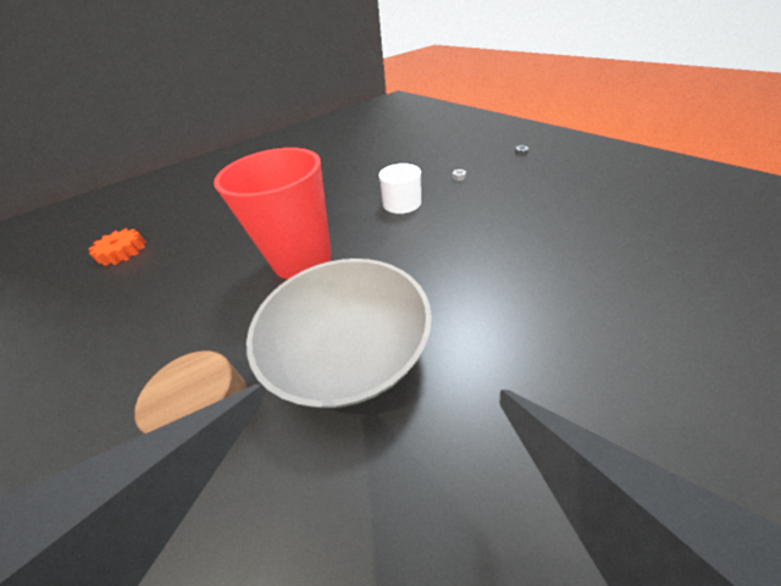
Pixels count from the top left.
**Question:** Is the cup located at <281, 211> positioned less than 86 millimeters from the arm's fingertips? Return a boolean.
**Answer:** False

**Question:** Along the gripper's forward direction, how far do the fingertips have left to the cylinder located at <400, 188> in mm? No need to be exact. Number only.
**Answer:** 190

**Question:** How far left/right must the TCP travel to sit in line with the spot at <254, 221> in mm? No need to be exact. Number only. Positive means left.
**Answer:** +87

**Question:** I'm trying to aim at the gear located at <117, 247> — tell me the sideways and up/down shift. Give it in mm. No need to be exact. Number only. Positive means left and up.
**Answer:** +254, +61

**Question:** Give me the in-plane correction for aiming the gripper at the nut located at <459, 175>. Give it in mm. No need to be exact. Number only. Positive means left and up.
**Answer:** -83, +141

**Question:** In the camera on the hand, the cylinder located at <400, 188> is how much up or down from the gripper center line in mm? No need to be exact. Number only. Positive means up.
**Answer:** +116

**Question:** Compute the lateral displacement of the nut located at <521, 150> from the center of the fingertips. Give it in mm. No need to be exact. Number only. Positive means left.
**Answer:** -164

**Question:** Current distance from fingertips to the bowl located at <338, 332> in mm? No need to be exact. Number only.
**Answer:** 97

